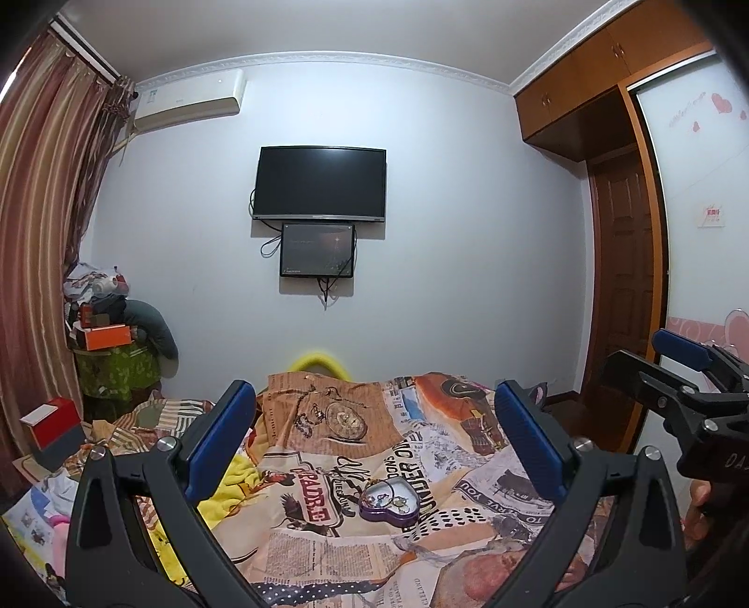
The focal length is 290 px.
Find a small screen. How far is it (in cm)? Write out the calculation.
Position in the image: (317, 249)
Endpoints: (281, 249), (353, 250)
Apparent span = √((353 - 281)² + (250 - 249)²) = 72 px
True span ≈ 38.9 cm
Depth = focal length · true span / apparent span = 290 · 38.9 / 72 = 156.7 cm
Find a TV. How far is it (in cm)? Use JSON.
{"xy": [320, 183], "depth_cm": 145.5}
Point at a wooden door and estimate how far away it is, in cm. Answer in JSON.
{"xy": [617, 290], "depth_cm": 153.7}
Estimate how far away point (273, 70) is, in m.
1.389
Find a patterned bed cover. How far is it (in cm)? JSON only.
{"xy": [328, 538], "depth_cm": 32.0}
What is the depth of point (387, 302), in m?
1.636
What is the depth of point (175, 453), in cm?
6.2
